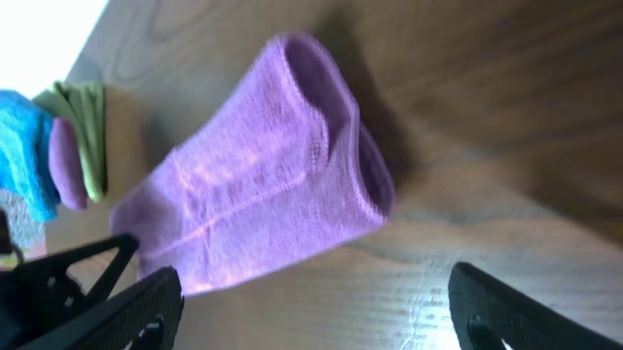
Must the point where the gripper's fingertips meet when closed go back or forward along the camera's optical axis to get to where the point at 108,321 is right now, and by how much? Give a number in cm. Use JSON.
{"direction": "back", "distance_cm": 3.1}

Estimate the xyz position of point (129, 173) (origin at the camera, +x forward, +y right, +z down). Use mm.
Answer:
(381, -217, 0)

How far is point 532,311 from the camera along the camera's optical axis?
6.3 centimetres

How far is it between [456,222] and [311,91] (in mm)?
88

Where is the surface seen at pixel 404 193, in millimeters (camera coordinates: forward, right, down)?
(149, 45, 10)

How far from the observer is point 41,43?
0.523m

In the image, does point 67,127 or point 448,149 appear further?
point 67,127

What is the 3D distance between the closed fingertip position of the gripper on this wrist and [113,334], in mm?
50

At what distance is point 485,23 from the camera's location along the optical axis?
0.123 metres

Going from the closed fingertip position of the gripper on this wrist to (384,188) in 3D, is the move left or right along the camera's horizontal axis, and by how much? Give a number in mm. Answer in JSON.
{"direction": "right", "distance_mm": 36}

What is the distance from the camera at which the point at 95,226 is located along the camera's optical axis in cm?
48.3

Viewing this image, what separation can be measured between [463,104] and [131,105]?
1.198ft

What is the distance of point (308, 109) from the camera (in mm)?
151

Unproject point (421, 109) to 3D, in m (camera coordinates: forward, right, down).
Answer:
(0.142, 0.051, -0.029)

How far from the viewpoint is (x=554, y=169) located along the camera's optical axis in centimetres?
11.1

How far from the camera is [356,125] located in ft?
0.473

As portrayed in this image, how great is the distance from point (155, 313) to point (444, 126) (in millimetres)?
126

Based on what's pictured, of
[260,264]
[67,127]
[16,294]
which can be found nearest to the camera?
[260,264]

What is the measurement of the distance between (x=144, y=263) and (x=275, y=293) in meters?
0.148

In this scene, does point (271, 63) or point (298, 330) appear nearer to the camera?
point (271, 63)

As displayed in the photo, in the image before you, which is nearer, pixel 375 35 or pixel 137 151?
pixel 375 35

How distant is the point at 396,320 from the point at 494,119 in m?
0.103

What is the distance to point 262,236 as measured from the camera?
190 millimetres

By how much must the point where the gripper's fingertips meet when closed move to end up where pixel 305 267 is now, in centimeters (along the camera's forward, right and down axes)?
(9.9, -0.2, 2.3)

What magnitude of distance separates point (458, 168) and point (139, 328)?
125mm

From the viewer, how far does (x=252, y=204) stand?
19.7 centimetres

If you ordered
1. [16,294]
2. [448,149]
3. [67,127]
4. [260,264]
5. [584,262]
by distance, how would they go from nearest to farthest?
[584,262] → [448,149] → [260,264] → [16,294] → [67,127]
